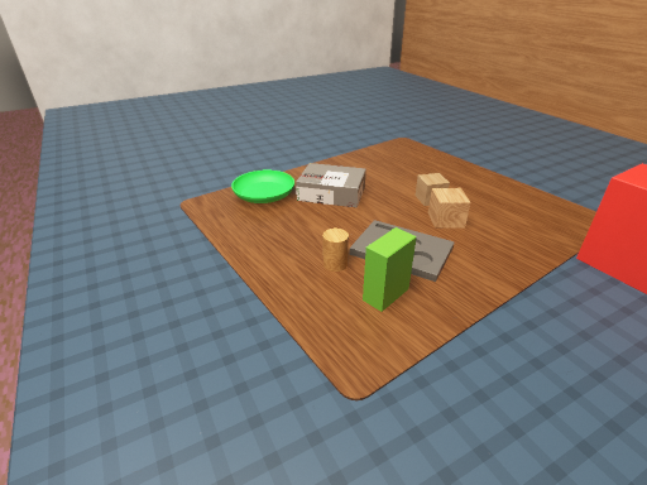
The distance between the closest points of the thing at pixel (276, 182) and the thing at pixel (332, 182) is 8mm.
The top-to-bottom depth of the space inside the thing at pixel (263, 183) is 13mm.
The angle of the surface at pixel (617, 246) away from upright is 0°.
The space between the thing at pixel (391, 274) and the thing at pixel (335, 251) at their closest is 41mm.
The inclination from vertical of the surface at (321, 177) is 89°.
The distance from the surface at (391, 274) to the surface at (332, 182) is 193mm.
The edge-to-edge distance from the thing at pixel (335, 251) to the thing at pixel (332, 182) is 102mm.
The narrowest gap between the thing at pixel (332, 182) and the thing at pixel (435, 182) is 66mm.
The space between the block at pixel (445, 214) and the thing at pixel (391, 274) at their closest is 108mm.
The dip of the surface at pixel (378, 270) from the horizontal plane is 90°.
